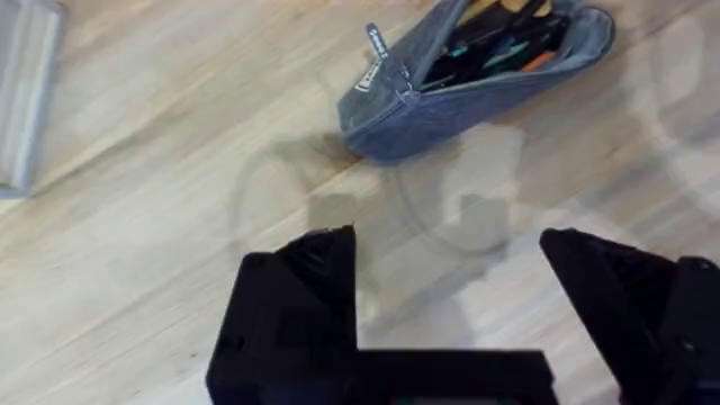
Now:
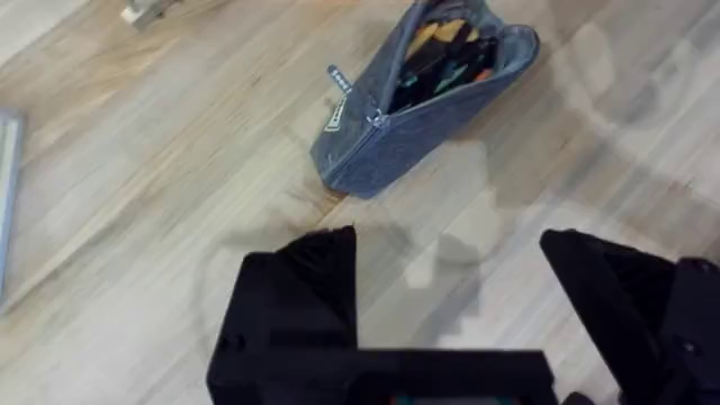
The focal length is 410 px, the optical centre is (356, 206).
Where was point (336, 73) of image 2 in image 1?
[375, 33]
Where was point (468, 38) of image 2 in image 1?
[537, 12]
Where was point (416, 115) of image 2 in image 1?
[449, 97]
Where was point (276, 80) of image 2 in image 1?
[318, 18]
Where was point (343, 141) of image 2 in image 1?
[369, 106]
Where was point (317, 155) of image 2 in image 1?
[343, 111]
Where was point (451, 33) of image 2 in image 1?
[520, 2]
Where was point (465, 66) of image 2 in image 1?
[525, 44]
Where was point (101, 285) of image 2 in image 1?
[118, 192]
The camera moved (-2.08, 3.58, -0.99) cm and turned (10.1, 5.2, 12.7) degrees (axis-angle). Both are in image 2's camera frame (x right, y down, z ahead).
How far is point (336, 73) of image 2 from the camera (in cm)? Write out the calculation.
In image 1: (375, 33)
Lens distortion: small
Without the rotation = (375, 33) rotated by (-10.1, -5.2, -12.7) degrees = (309, 116)
Shift in y = 116 − 73 = 43 px
Pixels from centre = 116 − 206 = -90 px
Depth = (focal length × move down − pixels from centre × move ahead) / shift = (410 × 3.58 − (-90) × (-0.99)) / 43 = (1467.8 − 89.1) / 43 = 1378.7 / 43 = 32.1 cm
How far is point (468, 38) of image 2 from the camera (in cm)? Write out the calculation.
In image 1: (537, 12)
Lens distortion: small
Without the rotation = (537, 12) rotated by (-10.1, -5.2, -12.7) degrees = (449, 71)
Shift in y = 71 − 38 = 33 px
Pixels from centre = 71 − 206 = -135 px
Depth = (focal length × move down − pixels from centre × move ahead) / shift = (410 × 3.58 − (-135) × (-0.99)) / 33 = (1467.8 − 133.65) / 33 = 1334.15 / 33 = 40.4 cm
